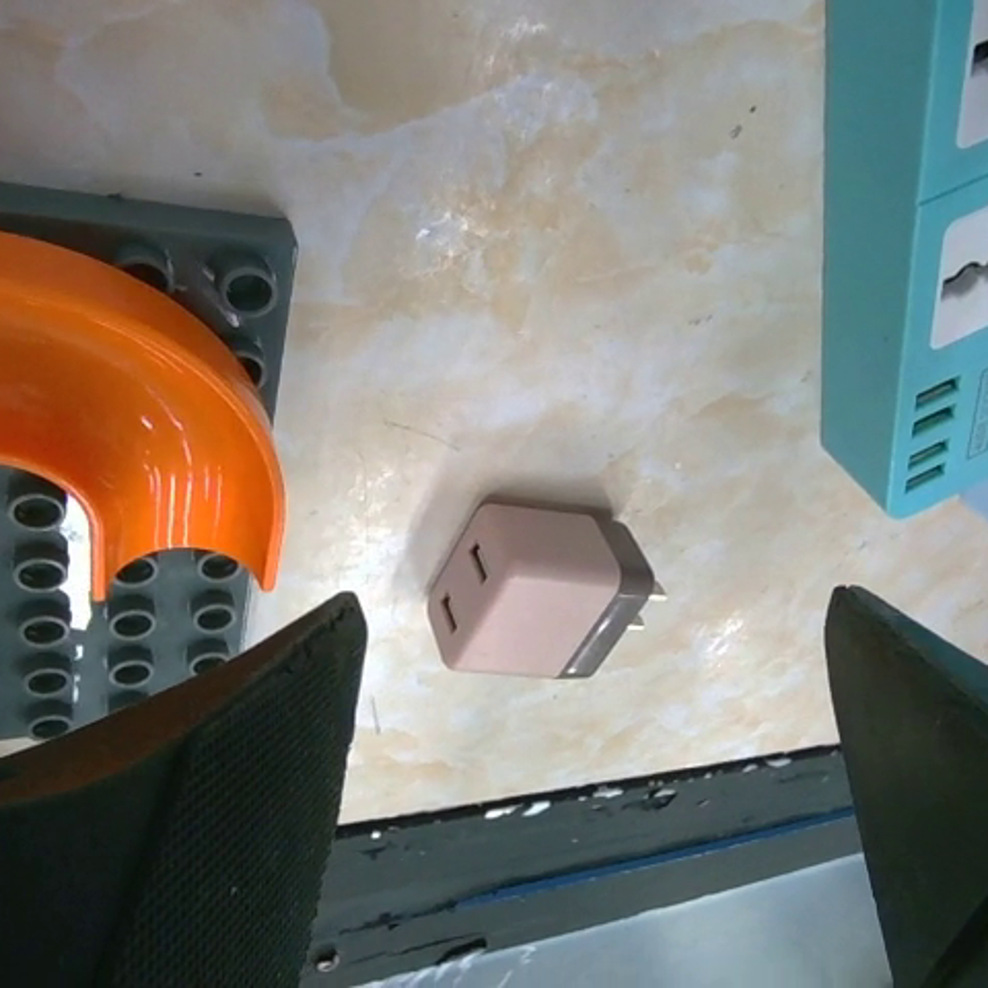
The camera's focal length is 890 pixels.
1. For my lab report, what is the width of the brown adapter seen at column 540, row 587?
5.5 centimetres
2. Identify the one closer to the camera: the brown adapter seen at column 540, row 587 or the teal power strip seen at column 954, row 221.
The teal power strip
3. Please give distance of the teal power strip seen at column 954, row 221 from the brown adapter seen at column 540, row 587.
12.0 centimetres
